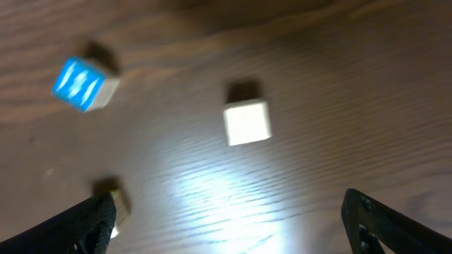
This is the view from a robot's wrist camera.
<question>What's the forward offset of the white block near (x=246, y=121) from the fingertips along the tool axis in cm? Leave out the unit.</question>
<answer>9.2</answer>
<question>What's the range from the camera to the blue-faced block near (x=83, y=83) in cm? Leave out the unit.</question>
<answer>17.3</answer>
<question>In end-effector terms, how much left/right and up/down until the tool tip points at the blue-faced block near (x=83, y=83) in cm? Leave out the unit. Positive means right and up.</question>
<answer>[-10.7, 2.9]</answer>
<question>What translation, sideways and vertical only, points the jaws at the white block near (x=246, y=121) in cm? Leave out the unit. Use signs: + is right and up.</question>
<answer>[1.7, 0.0]</answer>
